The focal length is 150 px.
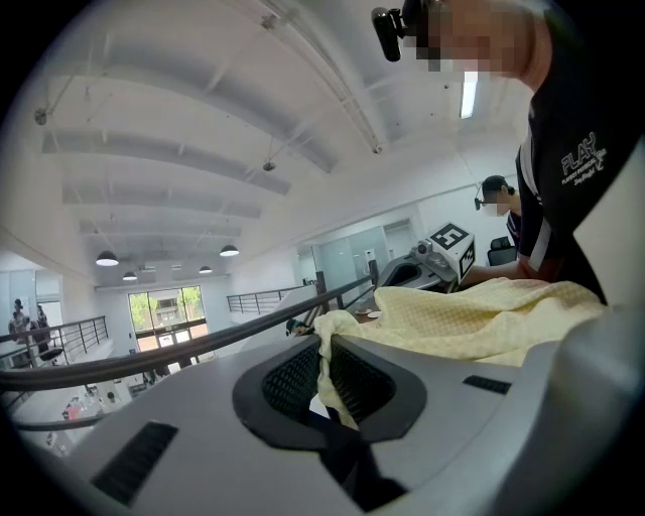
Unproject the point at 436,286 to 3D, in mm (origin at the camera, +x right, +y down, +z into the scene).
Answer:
(187, 45, 212)

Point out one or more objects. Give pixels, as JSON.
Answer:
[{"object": "ceiling", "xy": [202, 121]}]

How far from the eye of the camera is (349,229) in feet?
15.852

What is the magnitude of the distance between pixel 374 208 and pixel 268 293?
440.7cm

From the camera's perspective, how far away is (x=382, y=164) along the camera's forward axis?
9.040ft

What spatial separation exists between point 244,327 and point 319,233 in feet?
10.546

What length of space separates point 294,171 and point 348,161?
1291 mm

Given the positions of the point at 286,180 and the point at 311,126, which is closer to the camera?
the point at 311,126

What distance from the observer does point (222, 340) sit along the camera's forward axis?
0.643m

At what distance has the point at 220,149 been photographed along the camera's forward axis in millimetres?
2125

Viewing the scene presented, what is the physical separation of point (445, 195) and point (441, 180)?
0.282 m

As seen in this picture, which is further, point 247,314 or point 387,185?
point 247,314

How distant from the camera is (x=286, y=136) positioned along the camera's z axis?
2235mm

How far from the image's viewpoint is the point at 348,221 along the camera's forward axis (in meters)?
3.338

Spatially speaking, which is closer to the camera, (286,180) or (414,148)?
(414,148)

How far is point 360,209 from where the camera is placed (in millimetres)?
3160

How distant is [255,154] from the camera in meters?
2.522

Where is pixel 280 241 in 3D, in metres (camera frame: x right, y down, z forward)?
(-1.270, -0.545, 4.499)
